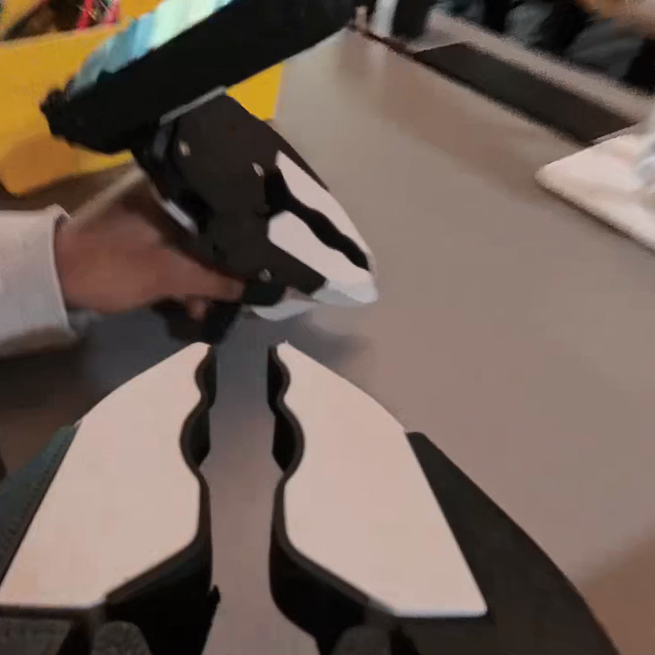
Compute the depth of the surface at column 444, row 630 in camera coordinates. ~6.2cm.
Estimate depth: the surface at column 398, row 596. ~6.5cm.
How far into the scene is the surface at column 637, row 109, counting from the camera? ~64.2cm.
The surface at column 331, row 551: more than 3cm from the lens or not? Yes.
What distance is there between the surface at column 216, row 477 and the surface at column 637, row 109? ~64.9cm.
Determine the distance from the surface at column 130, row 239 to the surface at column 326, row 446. ~17.4cm.
